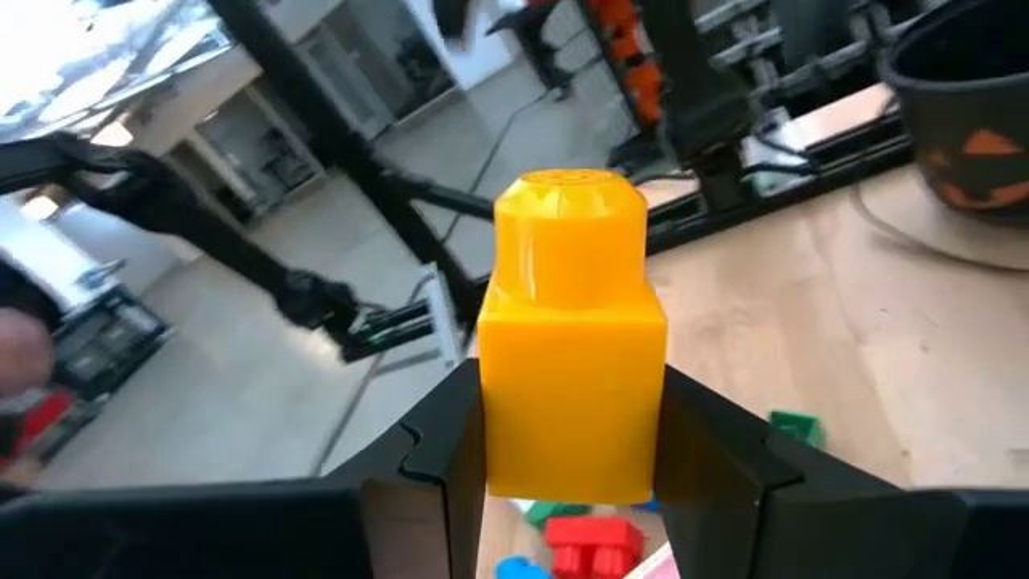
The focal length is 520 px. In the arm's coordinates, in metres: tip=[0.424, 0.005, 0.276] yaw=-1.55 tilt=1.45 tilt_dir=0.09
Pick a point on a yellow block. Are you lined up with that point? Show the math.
Yellow block: at (571, 328)
Going straight down, the gripper lands at: (567, 381)
Gap right in the picture ~ 0.010 m
Gap up in the picture ~ -0.015 m, after correcting for the viewing angle (in raw pixels, the point is above the landing spot)
Picture right, in the arm's axes = (cos(yaw), sin(yaw)) = (cos(-1.55), sin(-1.55)) = (0.021, -1.000)
Picture up, in the arm's axes = (-sin(yaw), cos(yaw)) = (1.000, 0.021)
Move = gap right * picture right + gap up * picture up = 0.010 * (0.021, -1.000) + (-0.015) * (1.000, 0.021) = (-0.015, -0.010) m
New position = tip + move = (0.424, 0.005) + (-0.015, -0.010) = (0.409, -0.005) m
Length of the move = sqrt((-0.015)**2 + (-0.010)**2) = 0.018 m
Lined up (within 0.02 m)? 0.018 < 0.02, so yes
